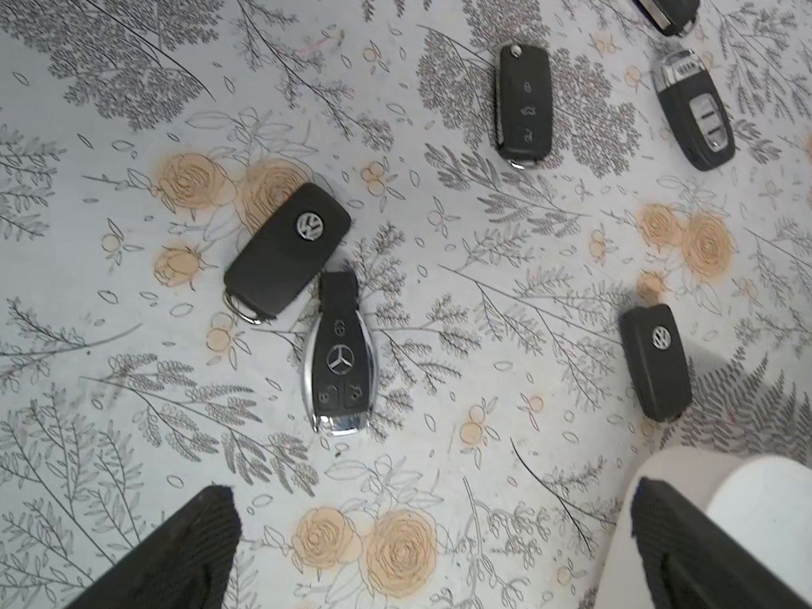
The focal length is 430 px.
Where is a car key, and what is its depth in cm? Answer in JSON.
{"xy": [338, 358], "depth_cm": 20.8}
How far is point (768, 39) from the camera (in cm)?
33.3
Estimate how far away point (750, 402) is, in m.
0.290
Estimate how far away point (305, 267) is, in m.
0.207
